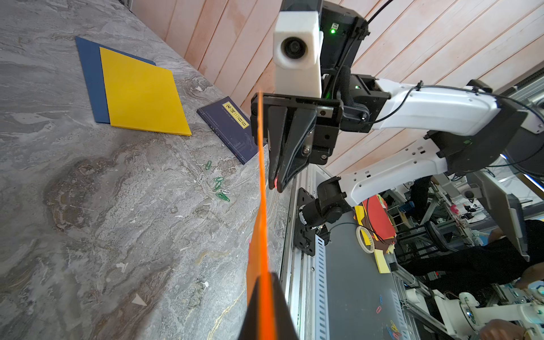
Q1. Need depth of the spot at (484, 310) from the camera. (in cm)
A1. 67.5 centimetres.

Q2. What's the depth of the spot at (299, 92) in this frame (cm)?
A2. 19.5 centimetres.

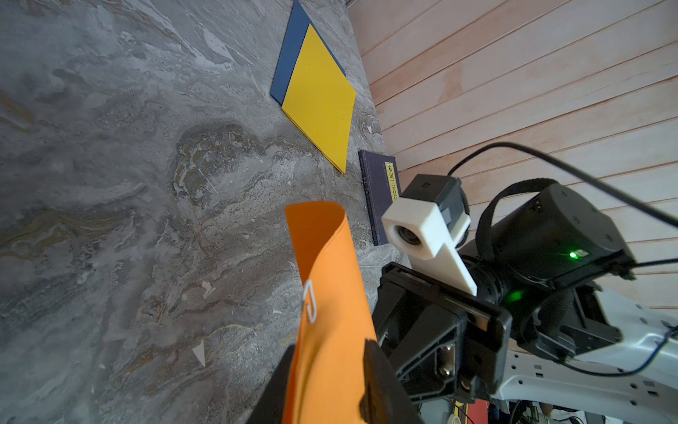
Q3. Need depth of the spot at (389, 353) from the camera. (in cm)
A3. 16.9 centimetres.

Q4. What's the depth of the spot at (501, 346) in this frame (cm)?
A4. 15.8 centimetres.

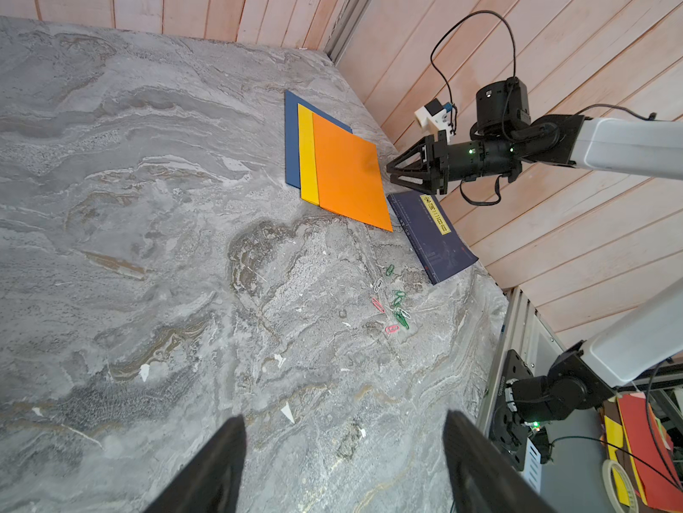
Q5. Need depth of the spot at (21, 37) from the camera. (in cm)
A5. 30.9 centimetres.

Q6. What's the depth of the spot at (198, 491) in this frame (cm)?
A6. 6.5 centimetres.

